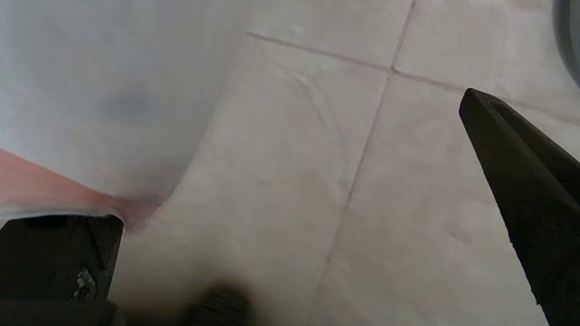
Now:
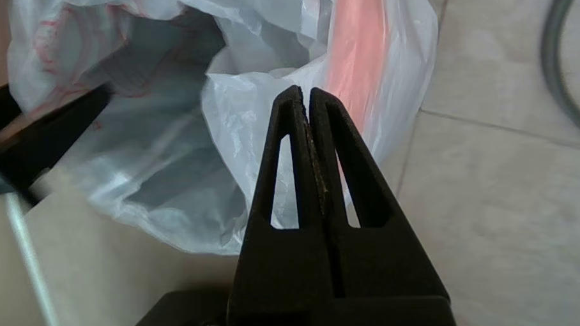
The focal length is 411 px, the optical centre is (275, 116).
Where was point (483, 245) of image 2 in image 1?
[455, 250]
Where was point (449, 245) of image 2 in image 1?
[414, 250]
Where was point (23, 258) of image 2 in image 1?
out of view
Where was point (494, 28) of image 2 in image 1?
out of view
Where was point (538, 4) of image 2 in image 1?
out of view
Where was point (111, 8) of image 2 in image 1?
out of view
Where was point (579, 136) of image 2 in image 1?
out of view
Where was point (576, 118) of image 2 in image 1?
out of view
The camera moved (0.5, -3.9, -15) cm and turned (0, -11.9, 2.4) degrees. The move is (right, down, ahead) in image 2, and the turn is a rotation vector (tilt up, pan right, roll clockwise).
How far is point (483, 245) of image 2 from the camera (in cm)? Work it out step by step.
Same point in image 1: (455, 250)
Lens distortion: small
Corrected for the turn = (455, 250) rotated by (0, 11.9, -2.4) degrees = (575, 257)
Shift in x = 575 - 483 = 92 px
Pixels from centre = 575 - 275 = 300 px
Depth = (focal length × move right - pixels from centre × move ahead) / shift = (411 × 0.5 - 300 × (-15)) / 92 = (205.5 - (-4500)) / 92 = 4705.5 / 92 = 51.1 cm
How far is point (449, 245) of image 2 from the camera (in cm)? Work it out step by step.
Same point in image 1: (414, 250)
Lens distortion: small
Corrected for the turn = (414, 250) rotated by (0, 11.9, -2.4) degrees = (524, 255)
Shift in x = 524 - 449 = 75 px
Pixels from centre = 524 - 275 = 249 px
Depth = (focal length × move right - pixels from centre × move ahead) / shift = (411 × 0.5 - 249 × (-15)) / 75 = (205.5 - (-3735)) / 75 = 3940.5 / 75 = 52.5 cm
